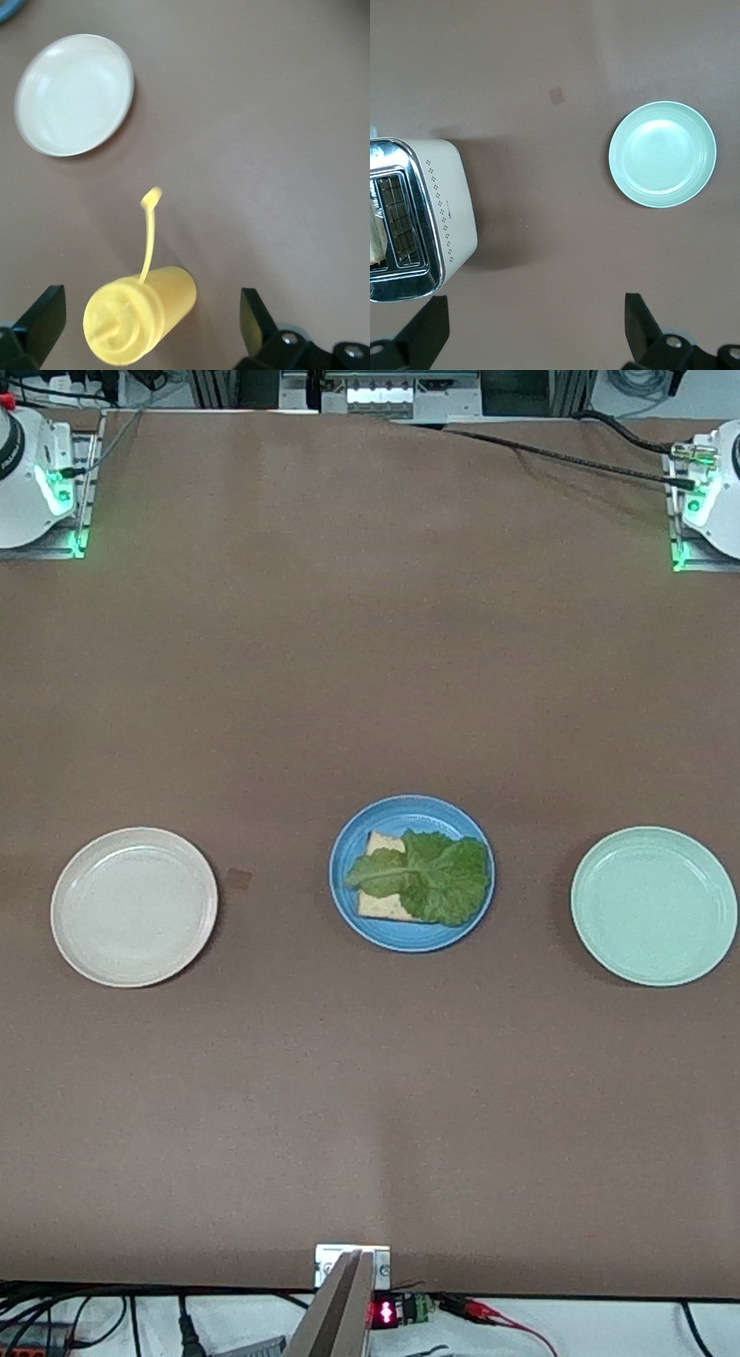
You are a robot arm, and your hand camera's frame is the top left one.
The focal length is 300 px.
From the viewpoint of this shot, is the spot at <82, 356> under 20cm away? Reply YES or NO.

NO

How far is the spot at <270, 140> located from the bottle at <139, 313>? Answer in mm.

about 271mm

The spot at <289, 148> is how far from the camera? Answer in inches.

about 15in

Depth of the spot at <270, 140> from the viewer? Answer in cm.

about 39cm

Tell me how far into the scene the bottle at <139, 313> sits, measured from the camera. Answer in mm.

about 221mm

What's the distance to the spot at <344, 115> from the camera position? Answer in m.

about 0.38m

